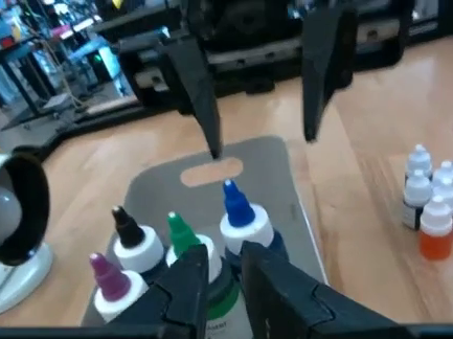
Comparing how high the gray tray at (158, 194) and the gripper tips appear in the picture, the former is higher.
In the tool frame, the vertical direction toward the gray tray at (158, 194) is down.
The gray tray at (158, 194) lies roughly 217 mm from the fingertips.
